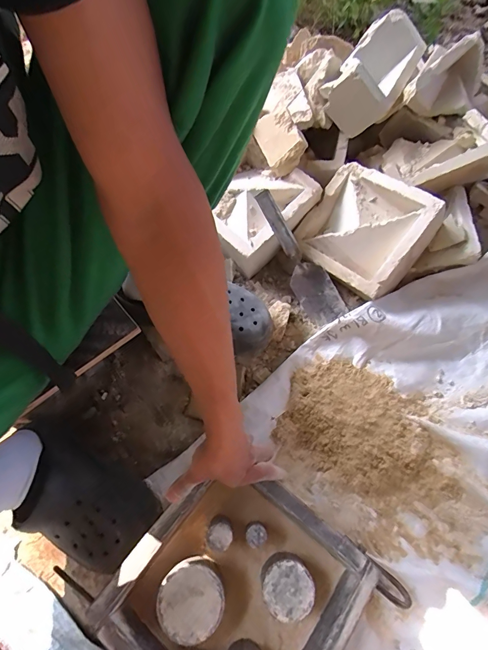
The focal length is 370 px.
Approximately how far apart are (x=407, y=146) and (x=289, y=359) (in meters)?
0.465

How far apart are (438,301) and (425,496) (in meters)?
0.338

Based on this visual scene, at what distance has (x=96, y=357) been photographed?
0.519 metres

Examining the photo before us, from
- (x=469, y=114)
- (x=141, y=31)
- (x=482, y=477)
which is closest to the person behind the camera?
(x=141, y=31)

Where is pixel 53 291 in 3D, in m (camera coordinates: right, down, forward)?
(-0.187, -0.033, 0.360)

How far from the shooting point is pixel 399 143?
0.707m

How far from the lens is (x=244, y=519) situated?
0.487 meters

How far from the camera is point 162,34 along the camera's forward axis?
8.77 inches

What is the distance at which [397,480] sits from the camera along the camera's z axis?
56.4 cm

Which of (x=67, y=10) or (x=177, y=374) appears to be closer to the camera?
(x=67, y=10)

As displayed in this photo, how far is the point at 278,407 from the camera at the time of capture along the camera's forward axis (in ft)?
1.958

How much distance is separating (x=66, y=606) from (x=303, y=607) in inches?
12.95

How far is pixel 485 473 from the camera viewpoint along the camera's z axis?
0.571 m

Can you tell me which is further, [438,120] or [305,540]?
[438,120]

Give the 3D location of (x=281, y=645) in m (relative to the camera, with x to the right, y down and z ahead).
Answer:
(0.045, 0.381, 0.436)

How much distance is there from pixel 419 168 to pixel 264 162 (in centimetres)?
28.3

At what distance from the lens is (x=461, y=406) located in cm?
61.6

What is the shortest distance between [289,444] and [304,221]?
0.403 metres

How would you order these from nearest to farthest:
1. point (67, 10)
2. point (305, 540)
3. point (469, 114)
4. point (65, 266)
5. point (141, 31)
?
point (67, 10), point (141, 31), point (65, 266), point (305, 540), point (469, 114)

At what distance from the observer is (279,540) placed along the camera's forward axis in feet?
1.564

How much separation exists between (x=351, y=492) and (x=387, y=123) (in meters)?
0.690

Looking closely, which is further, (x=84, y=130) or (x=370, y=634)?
(x=370, y=634)

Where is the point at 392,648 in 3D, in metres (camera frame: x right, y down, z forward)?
(0.195, 0.425, 0.482)
